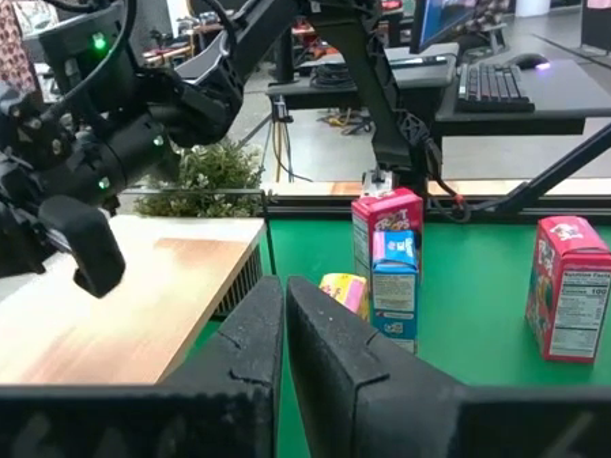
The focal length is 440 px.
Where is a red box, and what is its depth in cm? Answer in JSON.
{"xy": [573, 258], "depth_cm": 37.8}
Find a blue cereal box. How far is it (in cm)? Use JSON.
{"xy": [395, 260], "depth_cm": 40.6}
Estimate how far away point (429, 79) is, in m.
1.047
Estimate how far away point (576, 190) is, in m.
0.705
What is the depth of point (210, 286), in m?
0.372
